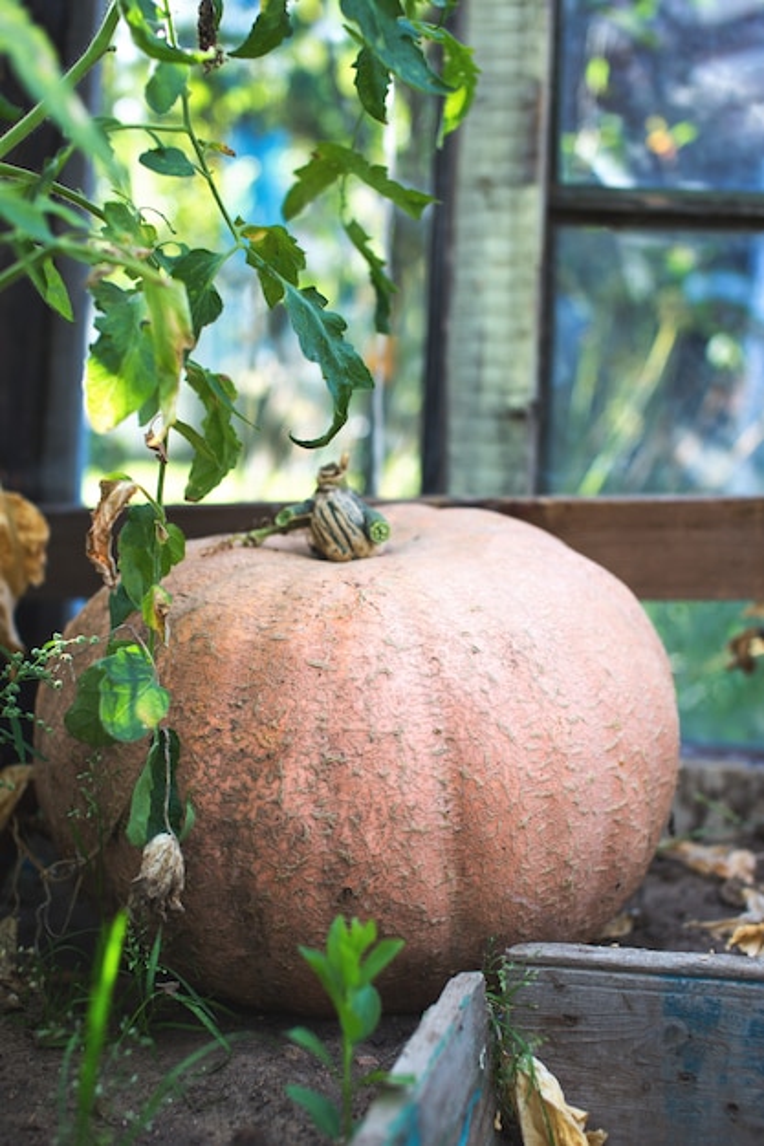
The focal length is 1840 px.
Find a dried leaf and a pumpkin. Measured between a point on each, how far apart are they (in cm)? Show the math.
Dried leaf: at (107, 524), depth: about 124.1 cm
Pumpkin: at (389, 751), depth: about 126.2 cm
Gap in the image plane: about 24.5 cm
Depth gap = 126.2 - 124.1 = 2.1 cm
Total distance = sqrt(gap in the image plane^2 + depth gap^2) = sqrt(24.5^2 + 2.1^2) = 24.6 cm
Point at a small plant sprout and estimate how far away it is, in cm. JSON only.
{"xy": [352, 1016], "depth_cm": 99.0}
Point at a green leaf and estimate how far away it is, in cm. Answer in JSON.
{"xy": [327, 354], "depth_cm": 119.5}
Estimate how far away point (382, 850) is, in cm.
125.1
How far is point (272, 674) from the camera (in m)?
1.29
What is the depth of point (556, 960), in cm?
120.3
